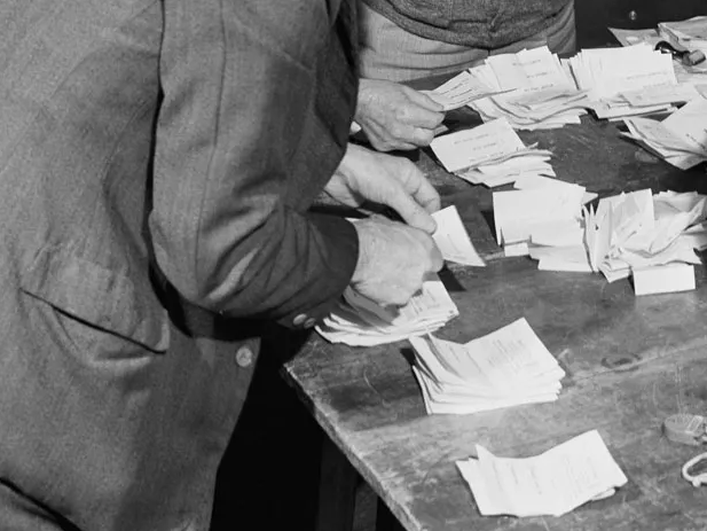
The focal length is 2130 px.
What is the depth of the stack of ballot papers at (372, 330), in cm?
231.6
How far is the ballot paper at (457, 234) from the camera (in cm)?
252.1
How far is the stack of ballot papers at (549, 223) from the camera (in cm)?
255.7
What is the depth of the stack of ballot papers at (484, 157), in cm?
279.5
